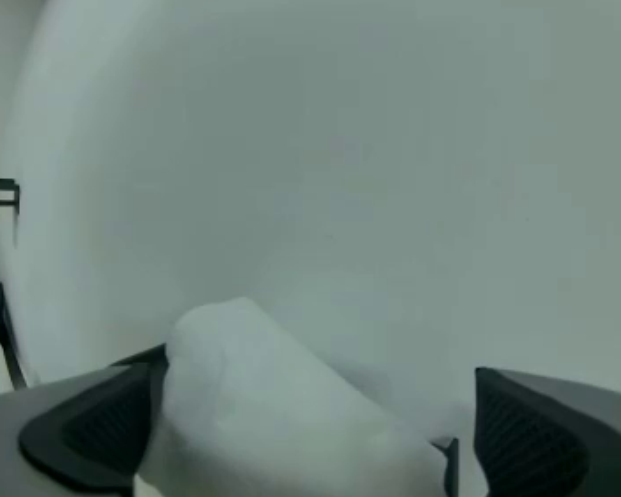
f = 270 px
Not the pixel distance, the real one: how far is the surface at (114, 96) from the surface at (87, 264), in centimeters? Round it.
about 21 cm
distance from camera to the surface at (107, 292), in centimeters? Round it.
about 25 cm
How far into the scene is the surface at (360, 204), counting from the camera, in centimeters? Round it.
about 14 cm
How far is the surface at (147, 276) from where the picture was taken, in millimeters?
about 214 mm
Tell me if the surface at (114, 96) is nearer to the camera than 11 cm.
no
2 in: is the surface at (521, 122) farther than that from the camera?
yes
